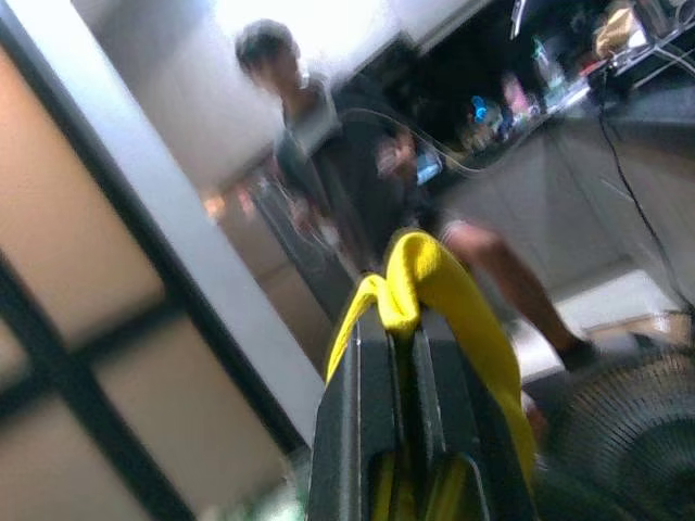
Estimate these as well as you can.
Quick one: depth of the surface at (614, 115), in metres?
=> 0.742 metres.
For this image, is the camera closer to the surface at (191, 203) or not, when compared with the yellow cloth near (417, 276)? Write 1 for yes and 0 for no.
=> 0
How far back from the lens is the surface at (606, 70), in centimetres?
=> 76.7 centimetres.
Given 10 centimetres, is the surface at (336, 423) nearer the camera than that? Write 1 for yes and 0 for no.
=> 1
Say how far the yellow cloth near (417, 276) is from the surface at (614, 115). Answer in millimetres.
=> 817 millimetres.
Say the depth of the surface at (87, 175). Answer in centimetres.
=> 102.9 centimetres.
